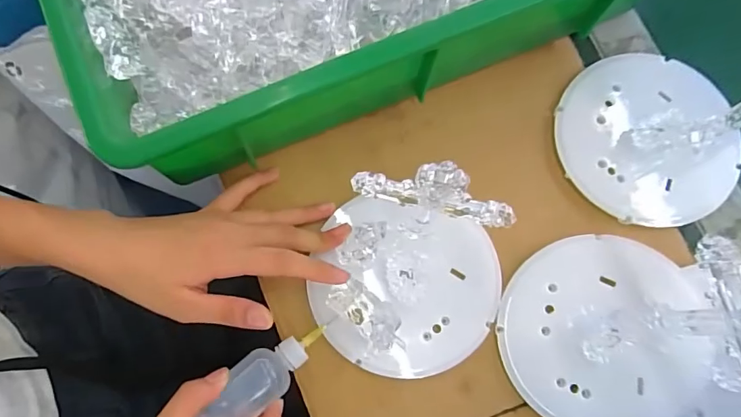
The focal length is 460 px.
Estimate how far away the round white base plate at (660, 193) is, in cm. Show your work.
Edge pixels: (553, 140), (740, 141)
Physical size: about 13.5 cm
Size in pixels = sqrt((740 - 553)^2 + (141 - 140)^2) = 187 px
Depth = focal length * physical size / size in pixels = 460 * 13.5 / 187 = 33.2 cm
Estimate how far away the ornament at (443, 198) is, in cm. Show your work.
Edge pixels: (351, 177), (515, 220)
Physical size: about 9.8 cm
Size in pixels = sqrt((515 - 351)^2 + (220 - 177)^2) = 170 px
Depth = focal length * physical size / size in pixels = 460 * 9.8 / 170 = 26.5 cm
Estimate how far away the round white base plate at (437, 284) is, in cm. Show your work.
Edge pixels: (306, 288), (502, 288)
Physical size: about 13.3 cm
Size in pixels = 502 - 306 = 196 px
Depth = focal length * physical size / size in pixels = 460 * 13.3 / 196 = 31.2 cm
